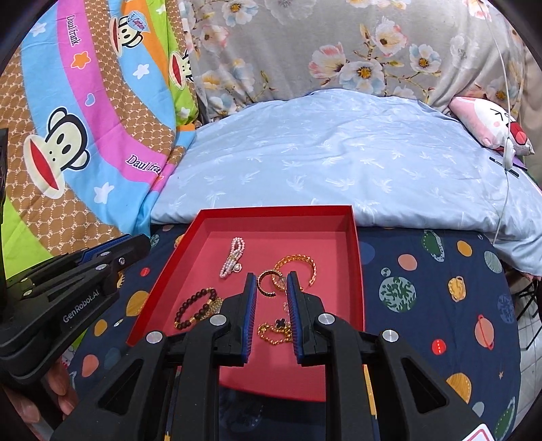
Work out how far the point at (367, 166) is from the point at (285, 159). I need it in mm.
178 mm
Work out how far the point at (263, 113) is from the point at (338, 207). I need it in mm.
696 mm
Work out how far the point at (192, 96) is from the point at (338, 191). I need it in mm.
806 mm
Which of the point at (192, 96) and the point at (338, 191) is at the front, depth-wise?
the point at (338, 191)
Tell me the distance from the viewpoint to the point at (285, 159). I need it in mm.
448 mm
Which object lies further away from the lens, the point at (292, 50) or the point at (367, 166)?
the point at (292, 50)
